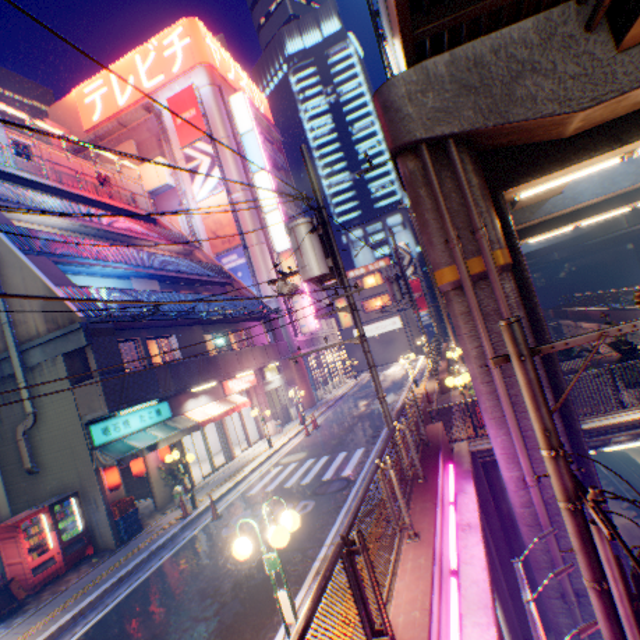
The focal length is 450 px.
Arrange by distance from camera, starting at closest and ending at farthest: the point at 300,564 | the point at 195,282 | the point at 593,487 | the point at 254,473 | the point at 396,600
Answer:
the point at 593,487 → the point at 396,600 → the point at 300,564 → the point at 254,473 → the point at 195,282

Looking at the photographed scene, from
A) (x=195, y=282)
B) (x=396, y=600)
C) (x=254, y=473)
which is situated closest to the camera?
(x=396, y=600)

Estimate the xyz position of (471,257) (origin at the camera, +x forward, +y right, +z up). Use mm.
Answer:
(9952, 3230, 1326)

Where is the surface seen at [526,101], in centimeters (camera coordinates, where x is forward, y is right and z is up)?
(915, 395, 422)

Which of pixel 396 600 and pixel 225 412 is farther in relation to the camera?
pixel 225 412

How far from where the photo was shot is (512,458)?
992 cm

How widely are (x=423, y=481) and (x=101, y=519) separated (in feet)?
35.7

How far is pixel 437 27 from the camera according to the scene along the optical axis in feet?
28.6

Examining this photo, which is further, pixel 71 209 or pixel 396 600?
pixel 71 209

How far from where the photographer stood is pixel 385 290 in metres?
57.9

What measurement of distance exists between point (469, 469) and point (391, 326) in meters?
46.6

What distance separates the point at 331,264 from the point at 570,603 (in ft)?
31.1

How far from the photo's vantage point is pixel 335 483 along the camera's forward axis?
1470 cm

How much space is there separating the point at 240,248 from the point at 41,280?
20.9 m

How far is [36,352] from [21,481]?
15.5 ft

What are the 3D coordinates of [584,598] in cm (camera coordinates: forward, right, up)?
(960, 552, -588)

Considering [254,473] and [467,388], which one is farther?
[467,388]

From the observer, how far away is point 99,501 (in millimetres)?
13842

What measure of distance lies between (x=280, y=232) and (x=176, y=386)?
848 inches

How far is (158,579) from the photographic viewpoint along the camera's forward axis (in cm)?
1087

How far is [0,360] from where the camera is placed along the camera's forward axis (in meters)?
14.8

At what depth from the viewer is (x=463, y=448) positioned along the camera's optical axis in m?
13.1

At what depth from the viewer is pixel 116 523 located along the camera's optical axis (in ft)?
45.8
